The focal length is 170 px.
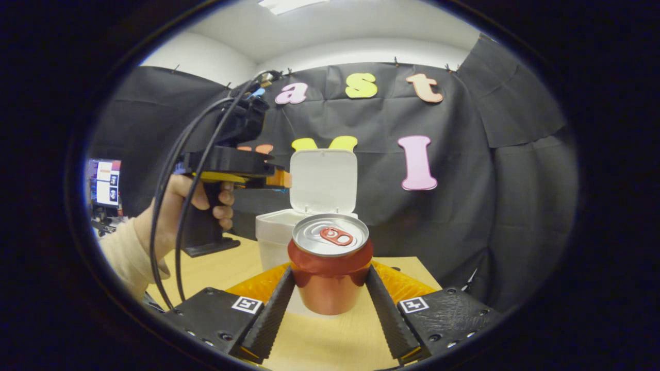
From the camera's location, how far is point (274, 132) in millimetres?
902

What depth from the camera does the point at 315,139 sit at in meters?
0.827

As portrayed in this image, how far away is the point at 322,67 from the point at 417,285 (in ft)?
4.505

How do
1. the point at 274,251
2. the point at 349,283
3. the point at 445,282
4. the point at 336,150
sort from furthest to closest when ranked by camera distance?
the point at 445,282 → the point at 336,150 → the point at 274,251 → the point at 349,283

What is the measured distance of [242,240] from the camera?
82.0 cm

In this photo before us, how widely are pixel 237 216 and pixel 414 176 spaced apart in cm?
100.6

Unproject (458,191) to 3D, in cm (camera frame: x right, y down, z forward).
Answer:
(59.8, 0.4, 60.5)

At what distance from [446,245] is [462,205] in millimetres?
229

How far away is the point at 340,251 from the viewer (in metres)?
0.097

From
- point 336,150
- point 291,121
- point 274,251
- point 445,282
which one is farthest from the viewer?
point 291,121

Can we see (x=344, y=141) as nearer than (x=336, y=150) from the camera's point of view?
No

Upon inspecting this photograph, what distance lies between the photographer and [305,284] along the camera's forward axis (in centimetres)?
10.6

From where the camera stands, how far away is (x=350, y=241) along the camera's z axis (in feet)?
0.344

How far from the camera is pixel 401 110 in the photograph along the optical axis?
0.713 meters

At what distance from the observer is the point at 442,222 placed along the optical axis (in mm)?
631

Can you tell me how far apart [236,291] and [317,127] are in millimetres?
894

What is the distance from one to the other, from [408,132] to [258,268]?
0.960 meters

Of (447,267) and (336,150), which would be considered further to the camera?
(447,267)

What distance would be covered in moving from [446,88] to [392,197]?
2.751ft

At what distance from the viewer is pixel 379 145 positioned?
739 millimetres

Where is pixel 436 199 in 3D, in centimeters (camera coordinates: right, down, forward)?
(47.6, 4.4, 63.9)

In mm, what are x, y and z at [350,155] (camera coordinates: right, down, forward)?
(50, -108, 424)

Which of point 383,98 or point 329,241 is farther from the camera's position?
point 383,98
